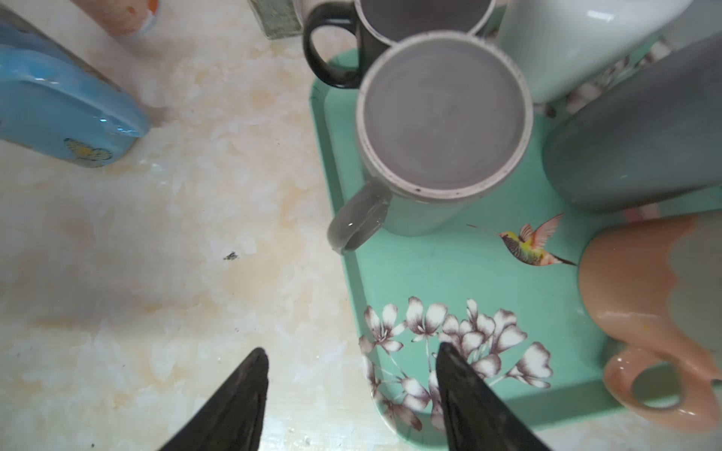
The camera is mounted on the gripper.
Operator: Teleop check — nudging the hand 8 centimeters forward, would it still be short of the peach mug at [644, 313]?
Robot: No.
Operator: How far does the green flowered tray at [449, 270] sit from the gripper fingertips? Measure in cm.
Robot: 13.9 centimeters.
Operator: tell me up or down in the wrist image to point at the dark grey mug at [633, 149]
Robot: Up.
Operator: How far does the grey-green mug at [442, 117] sit to either side of the jaws? Measure in cm.
Robot: 4.3 centimeters to the right.
Operator: From the fingertips, how would one move along the gripper's axes to arrive at the black mug at [369, 51]? Measure in cm.
Robot: 1.4 centimeters to the right, 10.1 centimeters up and 12.5 centimeters forward.
Operator: How deep is the grey-green mug at [442, 117] relative to the fingertips, in the gripper's pointing direction? Measure in cm.
Robot: 5.9 centimeters.
Operator: hmm, the dark grey mug at [633, 149]... left of my hand or right?
Robot: Right.
